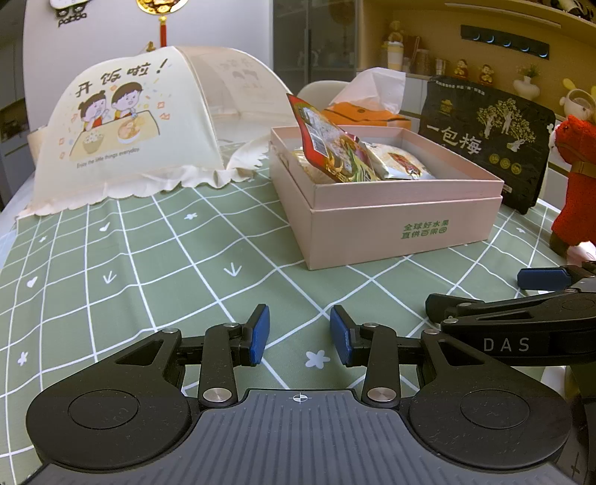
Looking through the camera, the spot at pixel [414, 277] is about 20cm away.
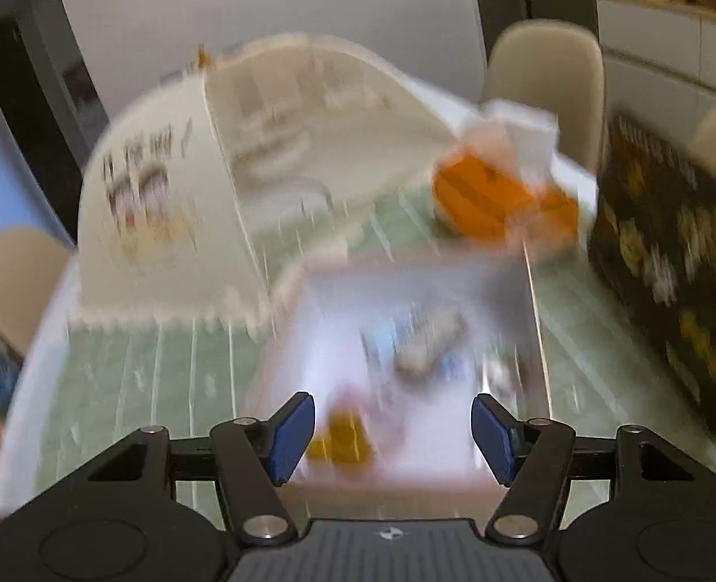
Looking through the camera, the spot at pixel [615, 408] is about 26cm away.
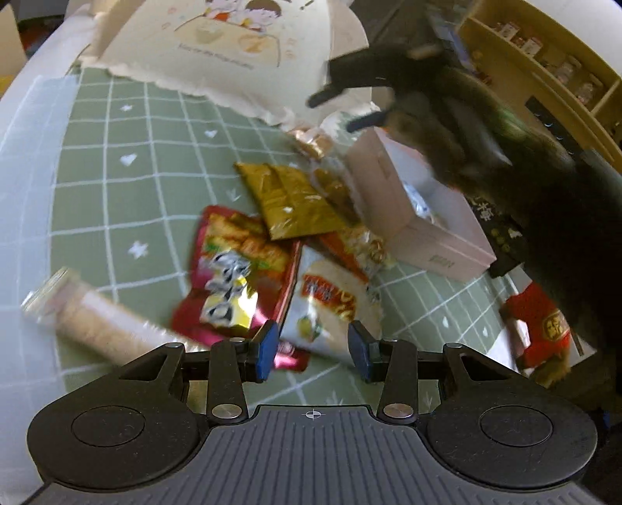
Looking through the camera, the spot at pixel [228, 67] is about 34cm away.
